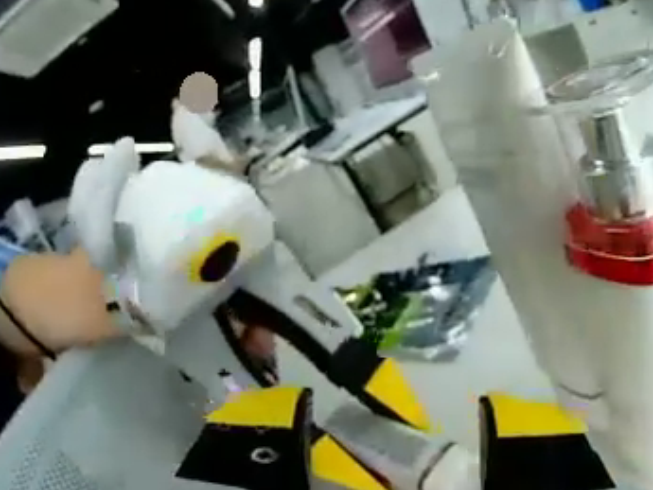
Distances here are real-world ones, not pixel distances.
How far from pixel (591, 173) is pixel (549, 38)? No need to be exact. Reply in plain English.
The estimated distance from pixel (591, 173) to pixel (549, 38) is 356 centimetres.
How far away from the viewer does pixel (294, 343) sit? No need to be exact. Reply in plain English.
From where the picture was taken, pixel (294, 343) is about 21 centimetres away.
I need the actual distance from pixel (604, 231) to pixel (335, 286), not the on-screen one. No need to be exact. Reply in plain English.
The 3D distance between pixel (604, 231) and pixel (335, 286) comes to 42 centimetres.
hey which is further back, pixel (561, 25) or pixel (604, 231)
Reply in plain English.
Between pixel (604, 231) and pixel (561, 25), the one that lies farther from the camera is pixel (561, 25).
Give me the direct distance from pixel (561, 25) to pixel (159, 447). No need to be exact. Reply in plain English.
The vector from pixel (561, 25) to pixel (159, 447) has a length of 340 centimetres.
pixel (335, 286) or pixel (591, 173) nearer to camera
Reply in plain English.
Measured from the camera, the closer of pixel (335, 286) and pixel (591, 173) is pixel (591, 173).
Depth reading at pixel (159, 447)? No need to be exact. Reply in plain English.
Along the camera's viewing axis, pixel (159, 447) is 24 centimetres out.
Would you say pixel (549, 38) sits under 500 centimetres away from the camera? Yes or no?
yes
